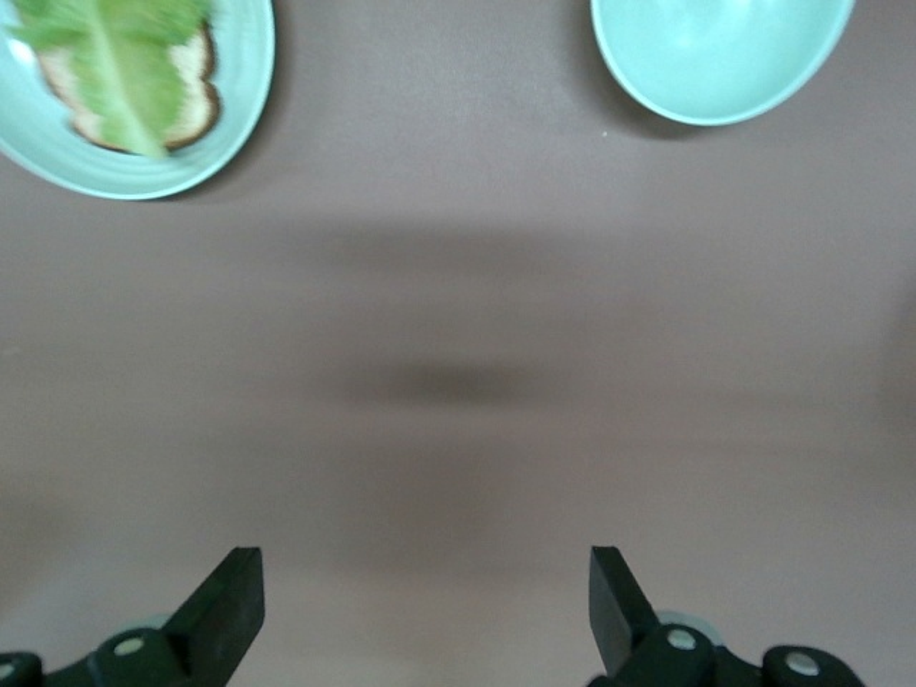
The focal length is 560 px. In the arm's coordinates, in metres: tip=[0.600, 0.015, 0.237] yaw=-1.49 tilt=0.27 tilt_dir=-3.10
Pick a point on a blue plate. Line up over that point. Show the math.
Blue plate: pixel (39, 139)
Where the gripper would land: (450, 318)
Gap right in the image ~ -0.253 m
Gap up in the image ~ 0.123 m
Image right, in the arm's axes = (cos(yaw), sin(yaw)) = (cos(-1.49), sin(-1.49)) = (0.081, -0.997)
Image up, in the arm's axes = (-sin(yaw), cos(yaw)) = (0.997, 0.081)
Move = gap right * image right + gap up * image up = -0.253 * (0.081, -0.997) + 0.123 * (0.997, 0.081) = (0.102, 0.262) m
Goal = tip + move = (0.600, 0.015) + (0.102, 0.262) = (0.702, 0.277) m
Length of the move = sqrt(0.102**2 + 0.262**2) = 0.281 m
Lined up before moving (within 0.02 m)? 0.281 >= 0.02, so no
